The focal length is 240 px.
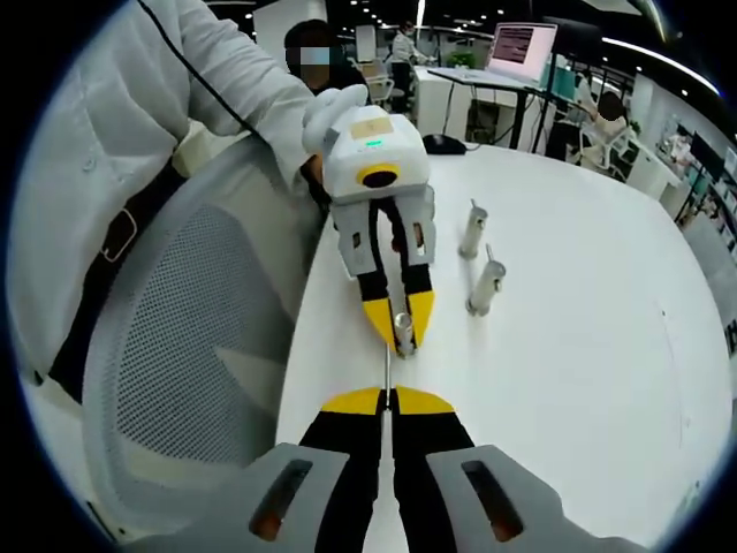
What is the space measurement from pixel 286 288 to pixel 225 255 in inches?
3.84

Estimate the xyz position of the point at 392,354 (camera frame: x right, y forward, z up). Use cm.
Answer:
(1.2, 21.9, -6.7)

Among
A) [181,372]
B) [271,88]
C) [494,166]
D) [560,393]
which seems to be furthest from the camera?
[494,166]

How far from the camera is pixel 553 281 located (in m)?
0.25

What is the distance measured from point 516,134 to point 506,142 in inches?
52.61

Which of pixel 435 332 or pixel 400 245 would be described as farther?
pixel 435 332

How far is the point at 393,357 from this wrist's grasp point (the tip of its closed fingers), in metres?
0.09

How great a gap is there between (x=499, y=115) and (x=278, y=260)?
2.33m

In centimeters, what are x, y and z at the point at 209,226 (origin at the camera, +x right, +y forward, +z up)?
(-17.3, 20.1, 5.7)

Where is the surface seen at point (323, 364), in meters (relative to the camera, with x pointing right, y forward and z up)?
(-0.052, 0.215, -0.077)

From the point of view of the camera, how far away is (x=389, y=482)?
149mm

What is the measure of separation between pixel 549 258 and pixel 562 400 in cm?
19.1

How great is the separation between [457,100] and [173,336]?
2.07 meters

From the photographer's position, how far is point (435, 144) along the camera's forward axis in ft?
1.44

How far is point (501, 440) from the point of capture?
0.16 m

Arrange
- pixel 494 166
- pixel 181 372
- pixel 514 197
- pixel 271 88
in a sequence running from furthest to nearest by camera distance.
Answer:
pixel 494 166, pixel 514 197, pixel 271 88, pixel 181 372

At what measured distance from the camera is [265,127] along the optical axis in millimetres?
229

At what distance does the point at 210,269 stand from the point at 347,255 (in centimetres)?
14.2

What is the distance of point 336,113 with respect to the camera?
5.01 inches

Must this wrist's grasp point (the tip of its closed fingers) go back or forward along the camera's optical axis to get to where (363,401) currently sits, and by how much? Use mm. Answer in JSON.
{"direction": "back", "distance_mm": 33}

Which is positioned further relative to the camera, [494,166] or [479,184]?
[494,166]

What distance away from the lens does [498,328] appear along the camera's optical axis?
0.739 ft

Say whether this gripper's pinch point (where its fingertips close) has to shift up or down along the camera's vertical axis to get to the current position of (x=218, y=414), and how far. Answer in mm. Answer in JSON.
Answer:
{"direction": "down", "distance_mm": 58}

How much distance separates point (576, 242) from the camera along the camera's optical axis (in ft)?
0.96

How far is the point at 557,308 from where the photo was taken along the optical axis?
23.2 centimetres

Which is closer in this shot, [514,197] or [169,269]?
[169,269]

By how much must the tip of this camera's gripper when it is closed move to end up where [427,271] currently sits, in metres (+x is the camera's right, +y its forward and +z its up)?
(0.034, 0.064, 0.070)
